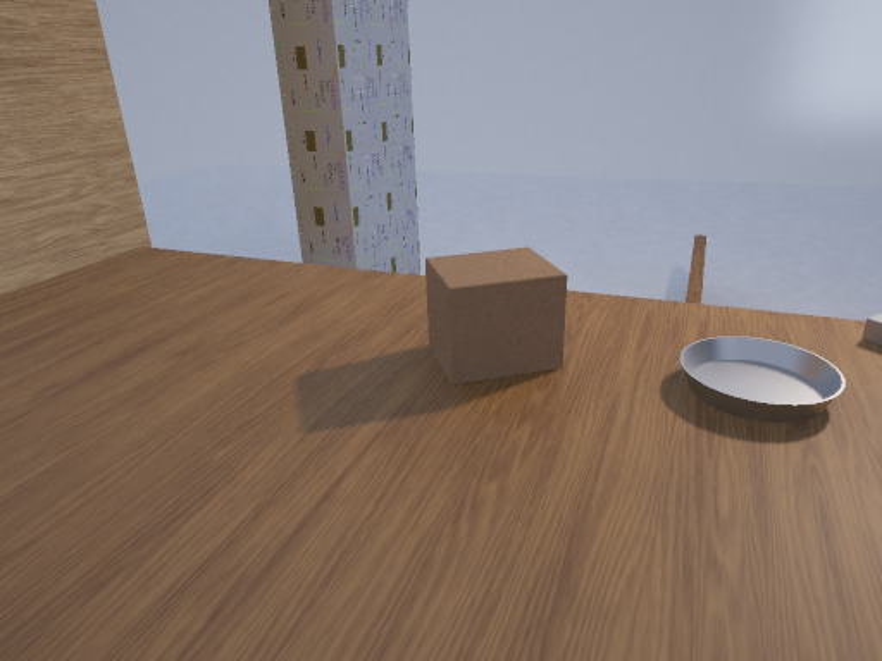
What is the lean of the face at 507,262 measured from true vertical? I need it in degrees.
90

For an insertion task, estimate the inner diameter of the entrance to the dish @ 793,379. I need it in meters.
0.096

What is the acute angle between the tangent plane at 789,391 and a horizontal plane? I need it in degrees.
0

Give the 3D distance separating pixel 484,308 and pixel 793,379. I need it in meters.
0.219

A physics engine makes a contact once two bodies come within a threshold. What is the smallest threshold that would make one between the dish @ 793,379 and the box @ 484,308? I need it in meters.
0.080

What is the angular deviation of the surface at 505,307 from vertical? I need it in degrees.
0

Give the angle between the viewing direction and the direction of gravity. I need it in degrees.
66

